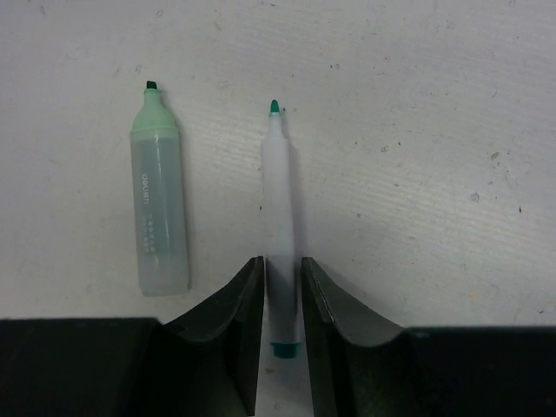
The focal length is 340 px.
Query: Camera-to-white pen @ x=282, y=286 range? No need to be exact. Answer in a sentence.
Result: The white pen lies at roughly 0.15 metres from the camera.
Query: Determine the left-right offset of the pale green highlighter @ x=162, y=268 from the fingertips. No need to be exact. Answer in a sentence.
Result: The TCP must translate sideways to align with the pale green highlighter, by 0.05 metres to the left.
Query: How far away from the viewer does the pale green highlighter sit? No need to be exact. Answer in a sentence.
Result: The distance between the camera and the pale green highlighter comes out to 0.16 metres.
